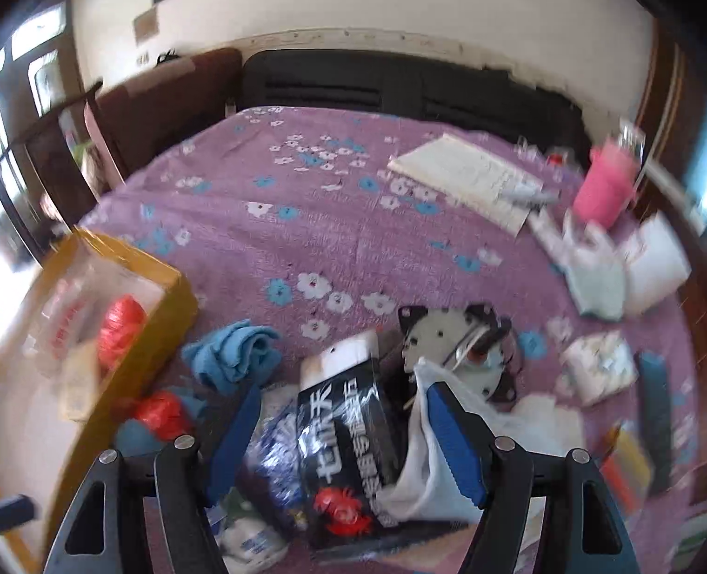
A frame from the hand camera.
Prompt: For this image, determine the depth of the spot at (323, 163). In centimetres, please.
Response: Roughly 35.4 centimetres

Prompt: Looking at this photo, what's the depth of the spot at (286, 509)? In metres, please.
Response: Roughly 0.107 metres

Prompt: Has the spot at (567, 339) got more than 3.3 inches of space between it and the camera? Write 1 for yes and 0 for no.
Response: 1

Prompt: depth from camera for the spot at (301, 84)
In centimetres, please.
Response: Roughly 115.0 centimetres

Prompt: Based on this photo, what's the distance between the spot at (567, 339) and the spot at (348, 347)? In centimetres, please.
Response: Roughly 20.2 centimetres

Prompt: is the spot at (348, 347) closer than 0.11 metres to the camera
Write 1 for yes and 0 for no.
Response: 0

